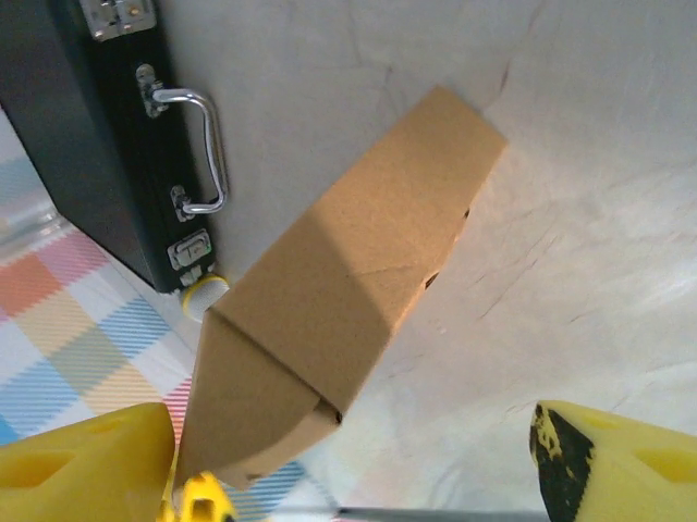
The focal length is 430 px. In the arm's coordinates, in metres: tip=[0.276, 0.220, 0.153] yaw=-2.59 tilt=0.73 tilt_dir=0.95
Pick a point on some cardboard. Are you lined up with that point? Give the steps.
Cardboard: pixel (291, 345)
Going straight down, the gripper lands at: (567, 170)
Gap right in the image ≈ -0.022 m
Gap up in the image ≈ 0.004 m
Image right, in the arm's axes = (cos(yaw), sin(yaw)) = (cos(-2.59), sin(-2.59)) = (-0.852, -0.524)
Image up, in the arm's axes = (-sin(yaw), cos(yaw)) = (0.524, -0.852)
Move = gap right * image right + gap up * image up = -0.022 * (-0.852, -0.524) + 0.004 * (0.524, -0.852) = (0.021, 0.008) m
Goal = tip + move = (0.276, 0.220) + (0.021, 0.008) = (0.297, 0.228) m
Length of the move = sqrt(0.021^2 + 0.008^2) = 0.022 m
Lined up (within 0.02 m)? 0.022 >= 0.02, so no
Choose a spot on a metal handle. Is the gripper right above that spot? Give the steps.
Metal handle: pixel (160, 95)
Going straight down, the gripper lands at: (567, 170)
Gap right in the image ≈ -0.245 m
Gap up in the image ≈ -0.011 m, ignoring height (the point only appears above the landing spot because of the viewpoint)
Image right, in the arm's axes = (cos(yaw), sin(yaw)) = (cos(-2.59), sin(-2.59)) = (-0.852, -0.524)
Image up, in the arm's axes = (-sin(yaw), cos(yaw)) = (0.524, -0.852)
Move = gap right * image right + gap up * image up = -0.245 * (-0.852, -0.524) + (-0.011) * (0.524, -0.852) = (0.203, 0.138) m
Goal = tip + move = (0.276, 0.220) + (0.203, 0.138) = (0.479, 0.358) m
Length of the move = sqrt(0.203^2 + 0.138^2) = 0.245 m
Lined up (within 0.02 m)? 0.245 >= 0.02, so no
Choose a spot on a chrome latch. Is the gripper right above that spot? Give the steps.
Chrome latch: pixel (112, 19)
Going straight down, the gripper lands at: (567, 170)
Gap right in the image ≈ -0.252 m
Gap up in the image ≈ 0.034 m
Image right, in the arm's axes = (cos(yaw), sin(yaw)) = (cos(-2.59), sin(-2.59)) = (-0.852, -0.524)
Image up, in the arm's axes = (-sin(yaw), cos(yaw)) = (0.524, -0.852)
Move = gap right * image right + gap up * image up = -0.252 * (-0.852, -0.524) + 0.034 * (0.524, -0.852) = (0.233, 0.103) m
Goal = tip + move = (0.276, 0.220) + (0.233, 0.103) = (0.509, 0.323) m
Length of the move = sqrt(0.233^2 + 0.103^2) = 0.255 m
Lined up (within 0.02 m)? 0.255 >= 0.02, so no
